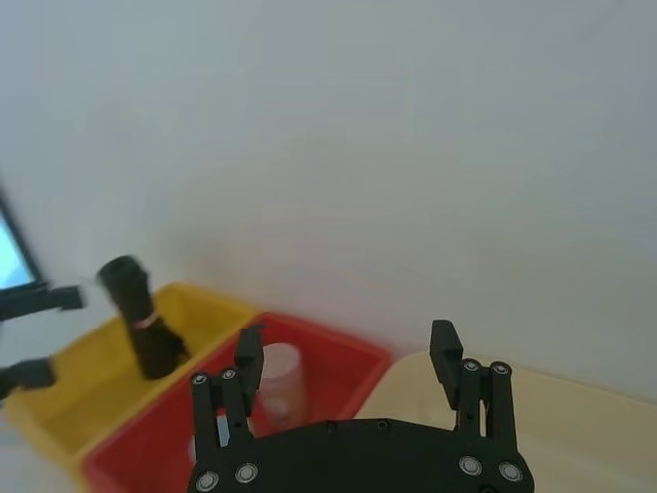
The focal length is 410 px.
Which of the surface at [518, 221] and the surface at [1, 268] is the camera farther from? Probably the surface at [1, 268].
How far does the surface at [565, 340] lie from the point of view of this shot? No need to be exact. I'd say 331 mm.
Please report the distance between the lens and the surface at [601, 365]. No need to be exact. 326 mm or so.
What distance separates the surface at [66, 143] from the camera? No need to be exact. Close to 604 mm.
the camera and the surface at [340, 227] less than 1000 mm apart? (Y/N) Y
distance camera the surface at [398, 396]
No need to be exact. Looks like 394 mm.
